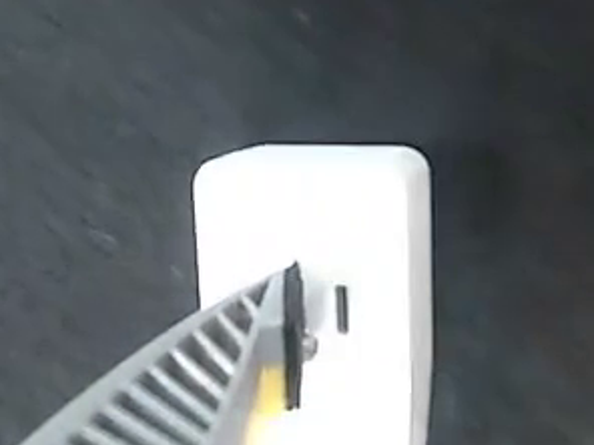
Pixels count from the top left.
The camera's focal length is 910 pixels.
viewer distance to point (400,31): 13 centimetres
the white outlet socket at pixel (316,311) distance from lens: 12 centimetres
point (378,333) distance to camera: 12 centimetres
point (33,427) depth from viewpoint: 16 centimetres
